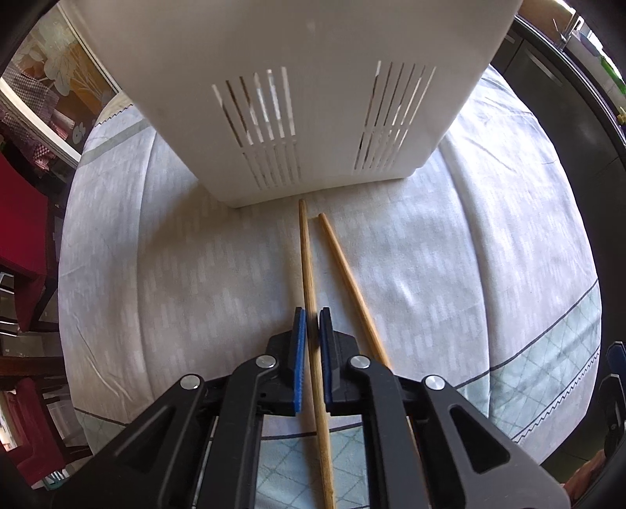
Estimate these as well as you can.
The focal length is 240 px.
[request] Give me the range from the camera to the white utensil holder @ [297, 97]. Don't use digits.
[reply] seven centimetres
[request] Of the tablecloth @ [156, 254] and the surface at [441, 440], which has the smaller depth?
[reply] the surface at [441, 440]
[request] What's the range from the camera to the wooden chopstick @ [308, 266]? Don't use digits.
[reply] thirteen centimetres
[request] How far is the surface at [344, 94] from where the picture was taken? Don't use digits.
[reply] seven centimetres
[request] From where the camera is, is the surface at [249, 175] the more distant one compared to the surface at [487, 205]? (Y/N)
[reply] N
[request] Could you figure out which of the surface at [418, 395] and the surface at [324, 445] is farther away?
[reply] the surface at [324, 445]
